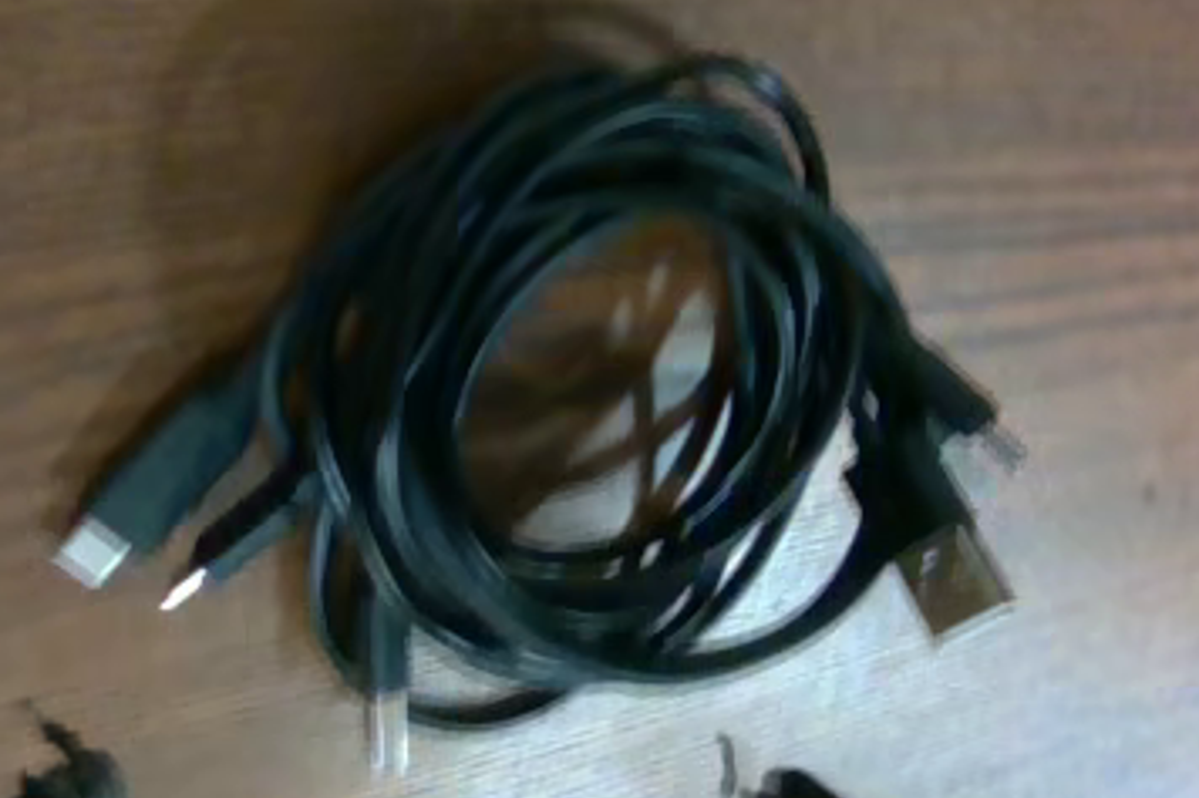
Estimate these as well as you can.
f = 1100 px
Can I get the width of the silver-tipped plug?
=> 13 mm
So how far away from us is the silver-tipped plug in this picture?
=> 152 mm
